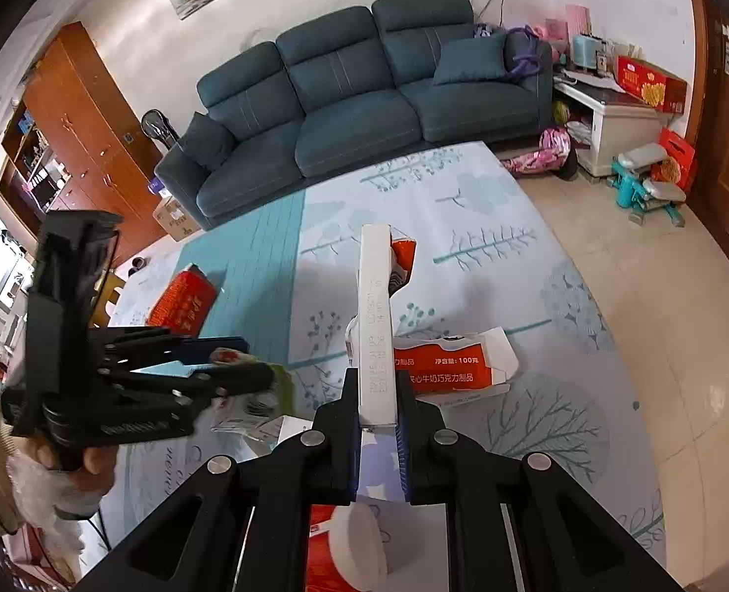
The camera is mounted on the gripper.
[request] farther from camera: the point at (374, 313) or the blue sofa at (352, 110)?
[reply] Of the point at (374, 313) and the blue sofa at (352, 110), the one with the larger depth is the blue sofa.
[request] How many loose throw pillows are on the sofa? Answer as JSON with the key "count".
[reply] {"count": 2}
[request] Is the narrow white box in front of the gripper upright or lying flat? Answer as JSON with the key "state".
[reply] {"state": "upright"}
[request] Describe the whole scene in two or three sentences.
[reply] A black gripper is above a table covered with a pale, plant-patterned cloth, with red and white packages on it. Behind the table is a dark blue-grey sofa, with a wooden cabinet on the left and a cluttered low white cabinet on the right. The floor is tiled in beige.
